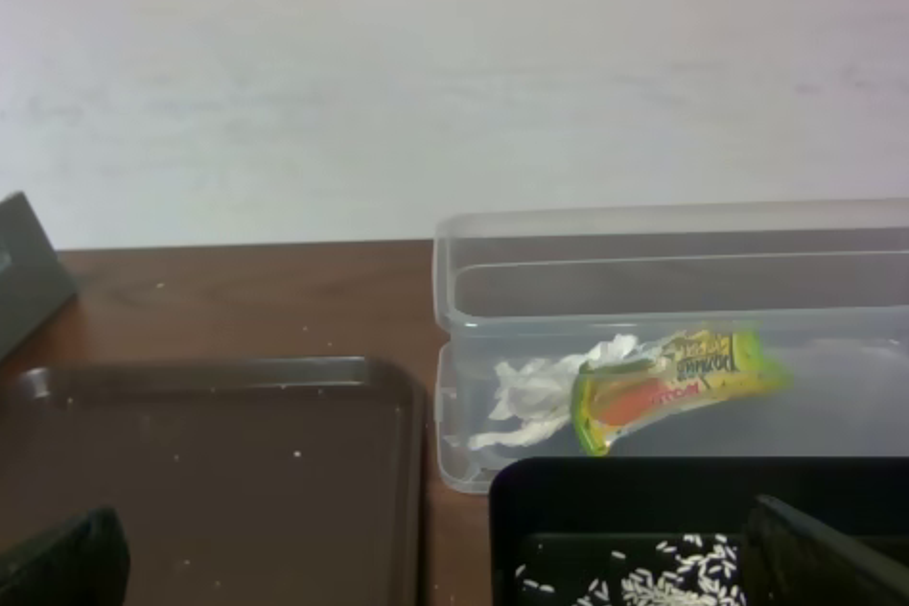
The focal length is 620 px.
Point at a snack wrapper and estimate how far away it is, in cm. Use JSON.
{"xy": [704, 369], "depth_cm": 31.0}
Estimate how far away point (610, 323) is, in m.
0.28
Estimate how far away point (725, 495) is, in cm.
28.8
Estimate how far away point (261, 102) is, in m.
0.56
